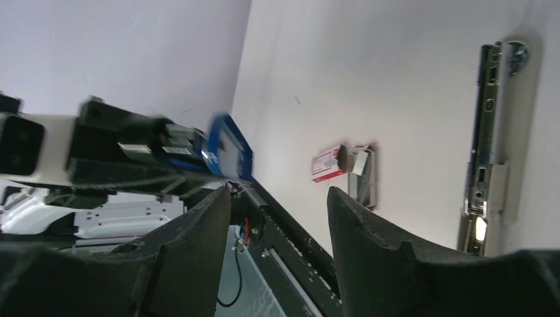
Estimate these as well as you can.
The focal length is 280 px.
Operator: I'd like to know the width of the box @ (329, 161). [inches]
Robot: 1.6 in
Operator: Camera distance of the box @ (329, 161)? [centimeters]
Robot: 40.3 cm
